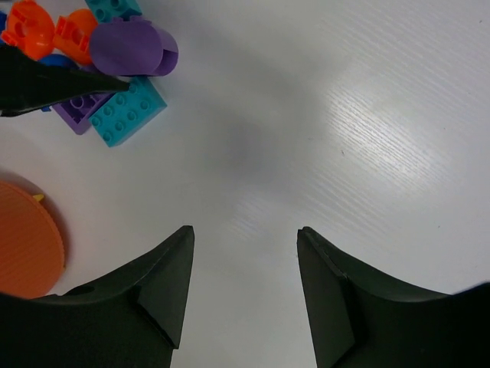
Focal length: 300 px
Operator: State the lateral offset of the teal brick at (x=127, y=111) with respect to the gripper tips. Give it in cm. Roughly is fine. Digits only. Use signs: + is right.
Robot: -10
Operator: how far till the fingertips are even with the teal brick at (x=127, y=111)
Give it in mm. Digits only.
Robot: 139
